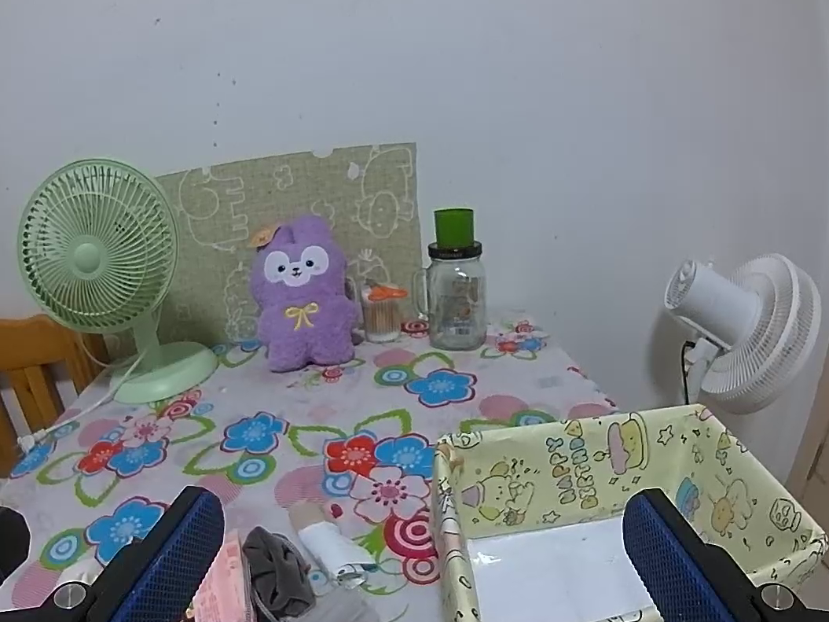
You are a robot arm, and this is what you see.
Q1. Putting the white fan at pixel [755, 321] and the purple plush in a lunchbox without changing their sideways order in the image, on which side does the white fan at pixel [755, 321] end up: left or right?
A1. right

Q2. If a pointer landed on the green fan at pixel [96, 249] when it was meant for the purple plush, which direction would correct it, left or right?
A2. right

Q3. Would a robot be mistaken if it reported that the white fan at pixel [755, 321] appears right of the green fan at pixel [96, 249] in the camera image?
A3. no

